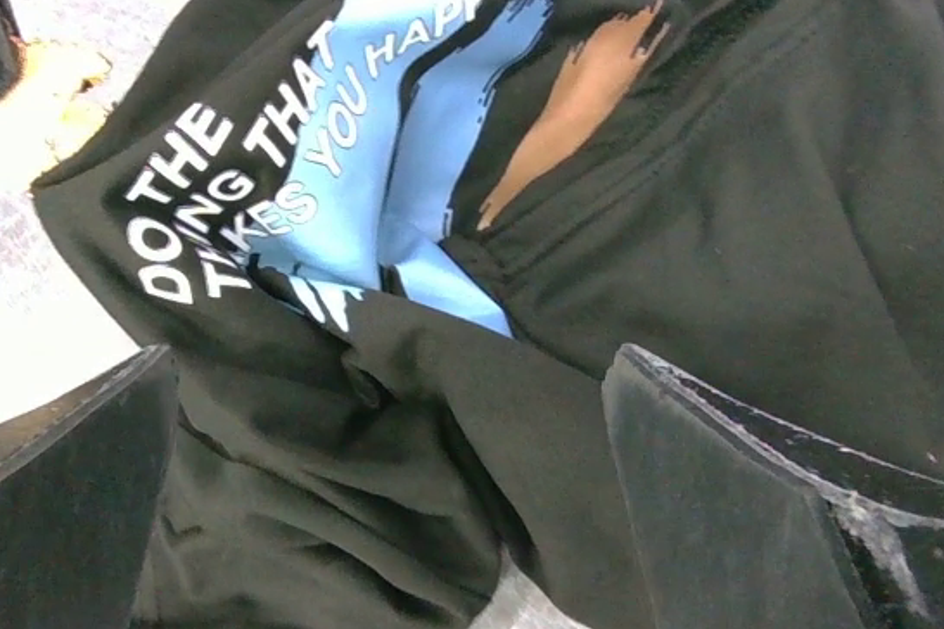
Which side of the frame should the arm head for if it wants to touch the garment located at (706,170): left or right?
right
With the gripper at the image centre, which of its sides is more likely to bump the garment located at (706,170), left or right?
right
